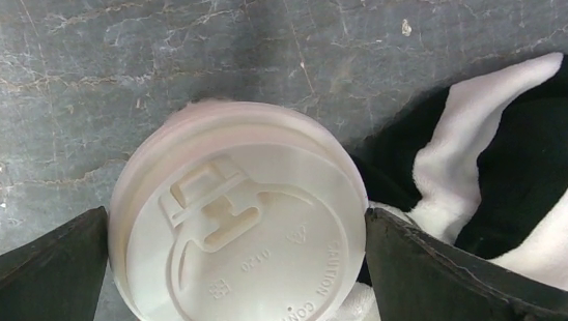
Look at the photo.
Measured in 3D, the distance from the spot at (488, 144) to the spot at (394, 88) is 6.8 centimeters.
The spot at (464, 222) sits 27.1 centimeters from the camera.
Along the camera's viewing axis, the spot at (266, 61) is 27.7 centimeters out.
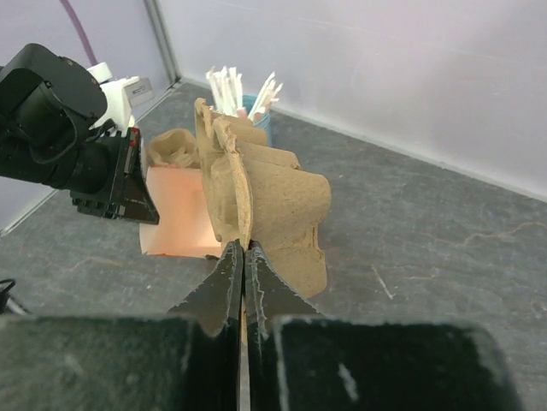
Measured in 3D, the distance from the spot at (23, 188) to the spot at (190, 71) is 55.3 centimeters.
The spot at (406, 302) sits 63.1 centimeters from the camera.
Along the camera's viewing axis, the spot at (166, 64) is 107.8 centimeters out.
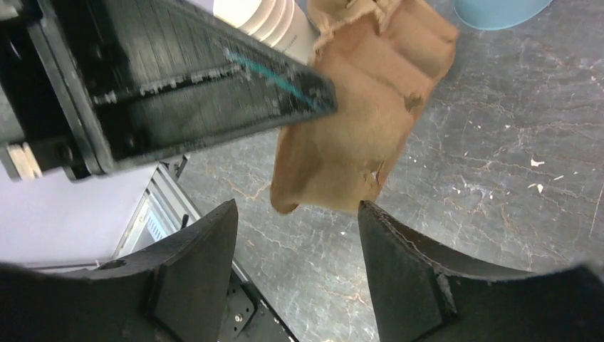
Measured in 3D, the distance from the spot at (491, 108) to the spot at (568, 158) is 8.5 centimeters.
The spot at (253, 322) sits 47.3 centimeters from the camera.
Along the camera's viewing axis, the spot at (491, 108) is 33.5 centimeters out.
